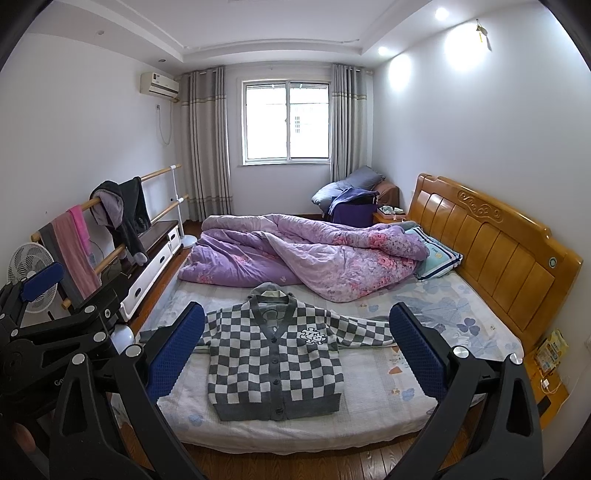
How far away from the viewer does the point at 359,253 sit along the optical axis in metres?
1.293

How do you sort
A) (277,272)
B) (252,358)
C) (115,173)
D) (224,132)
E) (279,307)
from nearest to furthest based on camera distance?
(252,358), (279,307), (277,272), (115,173), (224,132)

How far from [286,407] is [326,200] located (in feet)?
7.881

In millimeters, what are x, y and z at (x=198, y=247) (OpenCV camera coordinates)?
(-653, 42, 1428)

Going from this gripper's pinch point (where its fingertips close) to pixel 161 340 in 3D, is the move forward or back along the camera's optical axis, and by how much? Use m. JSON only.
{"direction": "back", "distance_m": 0.043}

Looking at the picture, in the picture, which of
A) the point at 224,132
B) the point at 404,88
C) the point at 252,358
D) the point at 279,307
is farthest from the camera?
the point at 224,132

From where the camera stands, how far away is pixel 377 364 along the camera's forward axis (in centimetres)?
75.2

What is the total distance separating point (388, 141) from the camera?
258.0 cm

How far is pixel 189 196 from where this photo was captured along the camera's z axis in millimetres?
3160

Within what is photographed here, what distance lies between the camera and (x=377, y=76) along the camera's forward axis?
2492 mm

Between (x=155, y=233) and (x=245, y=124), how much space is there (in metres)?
1.968

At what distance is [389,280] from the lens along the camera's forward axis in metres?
1.176

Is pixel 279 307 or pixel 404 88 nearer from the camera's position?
pixel 279 307

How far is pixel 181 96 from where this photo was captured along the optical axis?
2.473m

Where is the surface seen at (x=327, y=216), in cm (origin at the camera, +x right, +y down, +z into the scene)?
(39.1, -29.6, 272.2)

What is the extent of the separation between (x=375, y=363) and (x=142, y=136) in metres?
2.902

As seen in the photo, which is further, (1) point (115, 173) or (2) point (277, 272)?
(1) point (115, 173)

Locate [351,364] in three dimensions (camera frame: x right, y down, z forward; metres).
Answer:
(0.218, 0.477, 0.767)

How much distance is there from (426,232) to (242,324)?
1.570 metres

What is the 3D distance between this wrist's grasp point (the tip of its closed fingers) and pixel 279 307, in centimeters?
95.7

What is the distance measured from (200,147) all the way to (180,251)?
150.7 cm

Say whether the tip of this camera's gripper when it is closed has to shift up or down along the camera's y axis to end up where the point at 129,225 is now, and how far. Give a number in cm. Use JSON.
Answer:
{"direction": "up", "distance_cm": 16.2}

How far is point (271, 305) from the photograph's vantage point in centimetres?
105.4

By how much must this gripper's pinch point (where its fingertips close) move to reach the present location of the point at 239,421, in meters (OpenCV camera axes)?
(-0.182, 0.551, 0.419)

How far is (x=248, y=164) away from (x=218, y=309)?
257.8cm

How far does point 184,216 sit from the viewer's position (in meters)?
3.189

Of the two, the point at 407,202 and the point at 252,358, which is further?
the point at 407,202
